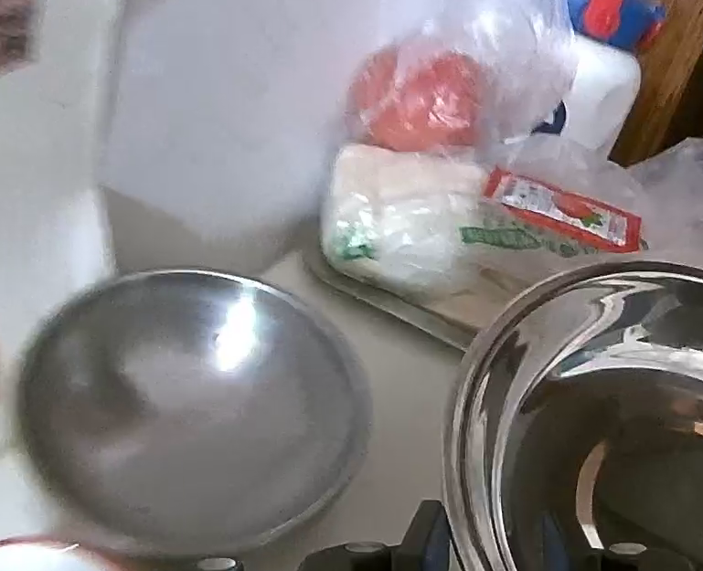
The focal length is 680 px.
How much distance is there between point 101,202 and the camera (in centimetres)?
25.9

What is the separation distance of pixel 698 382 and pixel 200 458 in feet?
0.58

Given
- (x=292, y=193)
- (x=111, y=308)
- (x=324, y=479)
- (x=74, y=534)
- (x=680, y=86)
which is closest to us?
(x=74, y=534)

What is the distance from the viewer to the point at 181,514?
220mm

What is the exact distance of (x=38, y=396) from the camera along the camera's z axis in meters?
0.22

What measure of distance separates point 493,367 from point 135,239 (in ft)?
0.57

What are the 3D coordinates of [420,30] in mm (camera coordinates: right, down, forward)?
(33, -144, 365)

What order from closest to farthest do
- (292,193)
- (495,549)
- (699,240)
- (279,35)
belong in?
(495,549), (279,35), (699,240), (292,193)

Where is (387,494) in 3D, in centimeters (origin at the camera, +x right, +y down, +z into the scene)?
(1.3, 8.6, 27.4)

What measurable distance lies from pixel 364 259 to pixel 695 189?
0.19m

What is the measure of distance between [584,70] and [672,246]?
11.8 centimetres

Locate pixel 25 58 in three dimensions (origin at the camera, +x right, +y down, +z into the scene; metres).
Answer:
(-0.109, -0.074, 0.195)

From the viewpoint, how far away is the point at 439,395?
324 millimetres

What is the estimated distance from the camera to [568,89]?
365 millimetres

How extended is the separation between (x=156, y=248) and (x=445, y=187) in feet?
0.47

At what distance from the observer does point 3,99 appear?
0.643ft

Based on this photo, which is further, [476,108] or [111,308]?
[476,108]

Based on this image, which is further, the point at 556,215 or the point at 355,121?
the point at 355,121

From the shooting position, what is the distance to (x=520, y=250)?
31.6 cm

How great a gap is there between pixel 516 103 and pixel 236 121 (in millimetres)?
150

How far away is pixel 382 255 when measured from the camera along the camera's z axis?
33.4 centimetres

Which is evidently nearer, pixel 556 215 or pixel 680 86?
pixel 556 215

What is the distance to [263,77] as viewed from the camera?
0.31m
